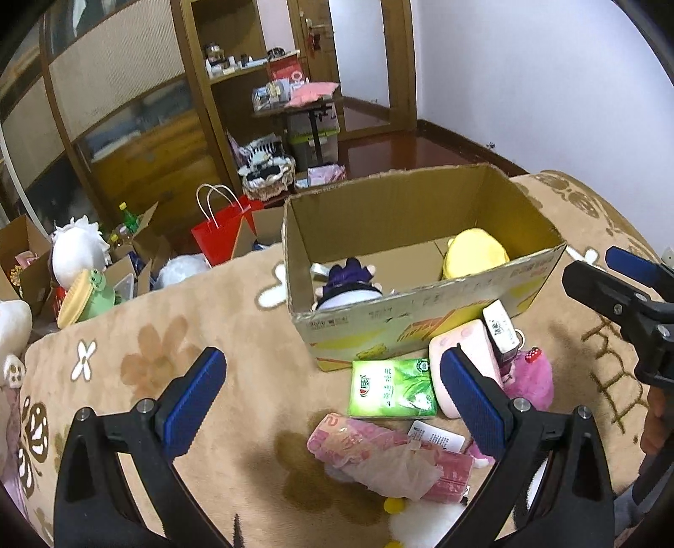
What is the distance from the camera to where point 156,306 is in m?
0.316

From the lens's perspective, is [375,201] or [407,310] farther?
[375,201]

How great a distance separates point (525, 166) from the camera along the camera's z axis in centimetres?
111.5

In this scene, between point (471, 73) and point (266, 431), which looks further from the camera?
point (471, 73)

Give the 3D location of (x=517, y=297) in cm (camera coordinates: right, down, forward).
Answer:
(17.6, 2.2, 20.4)

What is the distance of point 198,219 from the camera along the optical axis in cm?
121.8

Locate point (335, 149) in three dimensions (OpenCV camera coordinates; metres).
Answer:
(0.013, -0.741, 1.408)

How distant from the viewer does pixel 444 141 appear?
167.4cm

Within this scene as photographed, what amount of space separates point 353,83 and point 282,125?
747 mm

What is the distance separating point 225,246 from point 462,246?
681 millimetres

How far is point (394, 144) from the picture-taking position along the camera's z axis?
168.8 cm

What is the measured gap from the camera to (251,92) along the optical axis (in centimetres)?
101.3

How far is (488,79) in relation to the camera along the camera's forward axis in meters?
1.019

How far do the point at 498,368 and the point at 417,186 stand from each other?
20.1cm

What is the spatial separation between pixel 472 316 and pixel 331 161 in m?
1.434

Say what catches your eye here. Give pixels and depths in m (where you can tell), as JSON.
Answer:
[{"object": "cardboard box", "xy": [421, 321], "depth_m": 0.191}, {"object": "red paper bag", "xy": [221, 232], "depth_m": 0.709}, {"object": "pink wrapped pack", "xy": [388, 458], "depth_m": 0.154}, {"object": "green tissue pack", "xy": [390, 390], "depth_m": 0.194}, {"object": "white-haired doll", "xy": [78, 249]}]

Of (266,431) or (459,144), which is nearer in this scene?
(266,431)

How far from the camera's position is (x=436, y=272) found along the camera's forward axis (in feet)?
0.964
